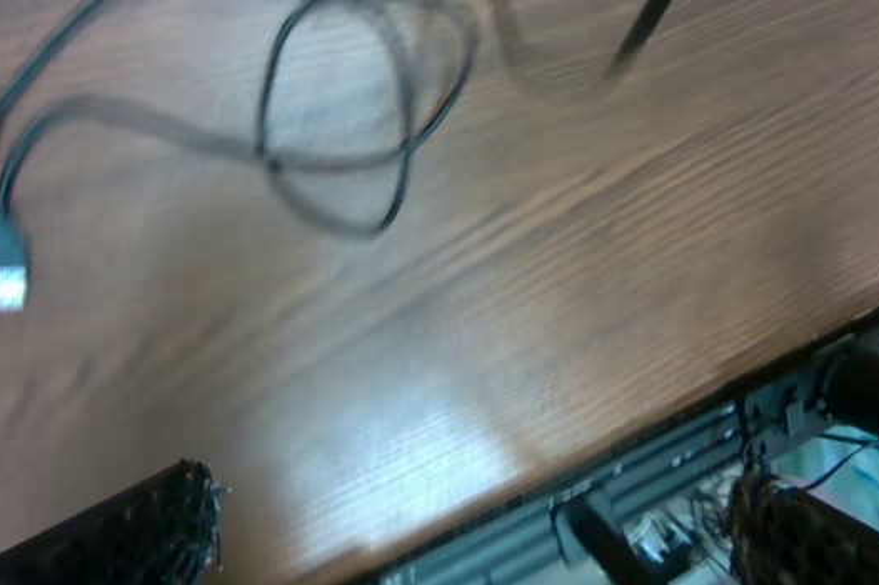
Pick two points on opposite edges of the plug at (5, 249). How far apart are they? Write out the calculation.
True size ≈ 5.1 cm
Endpoints: (1, 213), (13, 311)
Size in pixels = √((13 − 1)² + (311 − 213)²) = 99 px
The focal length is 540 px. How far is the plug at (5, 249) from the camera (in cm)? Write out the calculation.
Distance from the camera = focal length × true size / size in pixels = 540 × 5.1 / 99 = 27.8 cm
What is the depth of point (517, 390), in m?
0.387
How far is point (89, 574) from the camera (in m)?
0.067
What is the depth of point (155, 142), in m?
0.289
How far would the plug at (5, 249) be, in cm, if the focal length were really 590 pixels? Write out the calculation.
Distance from the camera = focal length × true size / size in pixels = 590 × 5.1 / 99 = 30.4 cm
